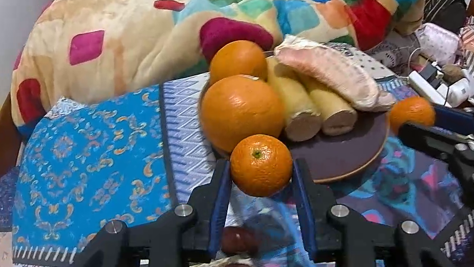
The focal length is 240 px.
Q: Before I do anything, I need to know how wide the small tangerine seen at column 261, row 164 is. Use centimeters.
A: approximately 3.2 centimeters
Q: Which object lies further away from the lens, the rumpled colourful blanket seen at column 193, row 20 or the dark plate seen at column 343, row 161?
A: the rumpled colourful blanket
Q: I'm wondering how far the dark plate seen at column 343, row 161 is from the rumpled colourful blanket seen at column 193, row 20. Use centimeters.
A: approximately 37.6 centimeters
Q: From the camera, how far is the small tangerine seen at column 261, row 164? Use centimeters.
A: approximately 11.0 centimeters
